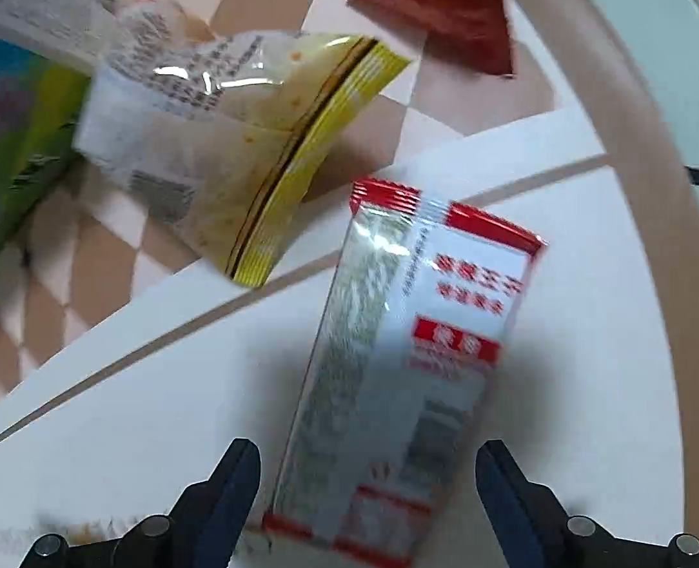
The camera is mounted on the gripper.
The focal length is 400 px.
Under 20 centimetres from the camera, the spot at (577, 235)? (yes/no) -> Yes
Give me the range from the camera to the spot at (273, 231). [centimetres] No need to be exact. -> 12
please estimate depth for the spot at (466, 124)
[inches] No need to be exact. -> 5
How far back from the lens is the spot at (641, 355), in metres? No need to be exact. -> 0.10
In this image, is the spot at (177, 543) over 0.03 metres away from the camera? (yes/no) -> Yes
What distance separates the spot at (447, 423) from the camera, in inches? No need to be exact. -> 5
